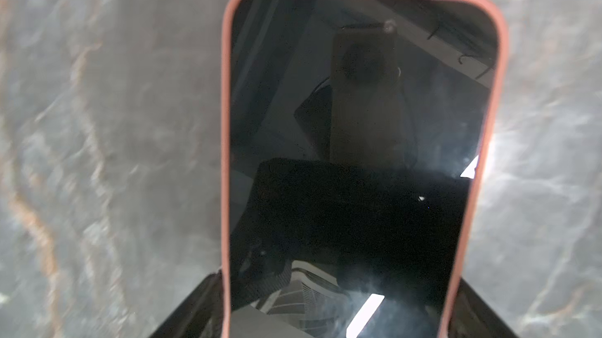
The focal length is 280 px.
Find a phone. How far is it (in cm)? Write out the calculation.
Pixel: (357, 139)
Edges: (221, 175), (481, 179)
Span in the image = sqrt((481 - 221)**2 + (179 - 175)**2) = 260 px
Physical span ~ 8.4 cm
Depth = focal length * physical span / span in the image = 280 * 8.4 / 260 = 9.0 cm
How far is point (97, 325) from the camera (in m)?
0.115
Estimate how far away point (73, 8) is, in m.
0.089
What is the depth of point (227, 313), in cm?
10.4
